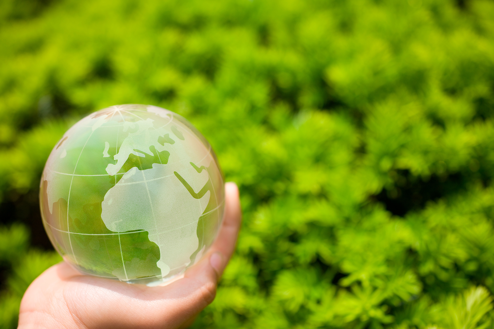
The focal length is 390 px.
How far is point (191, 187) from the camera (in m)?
0.173
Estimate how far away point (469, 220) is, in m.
0.243
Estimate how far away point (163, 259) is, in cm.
17.2
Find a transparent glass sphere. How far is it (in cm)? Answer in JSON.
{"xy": [133, 195], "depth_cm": 16.5}
